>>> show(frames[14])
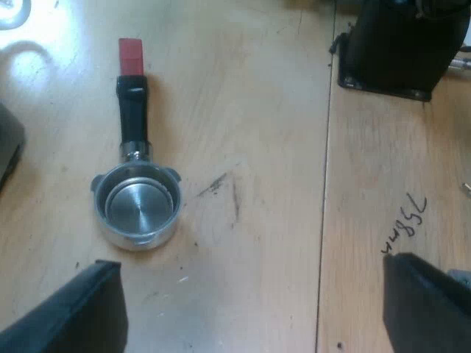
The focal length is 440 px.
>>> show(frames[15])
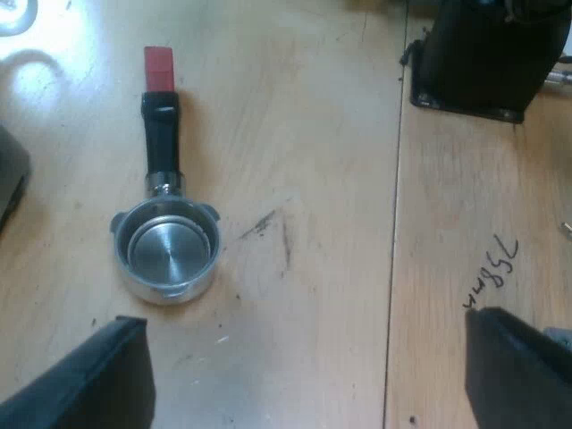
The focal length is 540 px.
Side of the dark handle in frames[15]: left.
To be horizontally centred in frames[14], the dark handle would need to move right.
